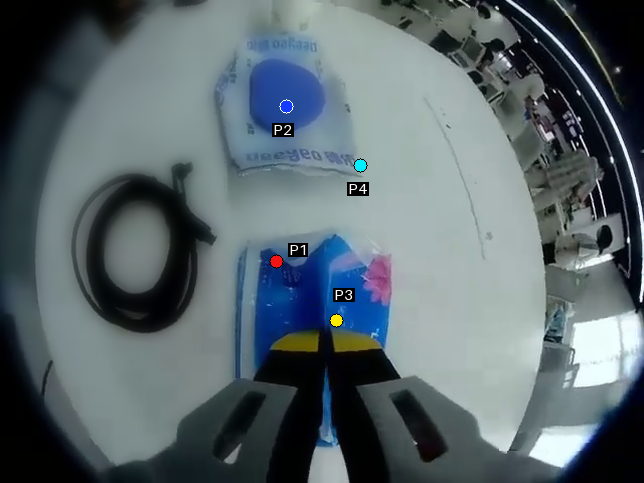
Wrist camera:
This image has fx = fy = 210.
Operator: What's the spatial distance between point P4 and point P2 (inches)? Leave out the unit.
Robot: 3.5
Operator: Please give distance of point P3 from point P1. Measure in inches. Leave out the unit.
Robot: 1.9
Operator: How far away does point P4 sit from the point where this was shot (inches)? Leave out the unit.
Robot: 7.6
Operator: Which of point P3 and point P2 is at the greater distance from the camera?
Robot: point P2
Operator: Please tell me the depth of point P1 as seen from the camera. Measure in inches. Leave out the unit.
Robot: 4.9
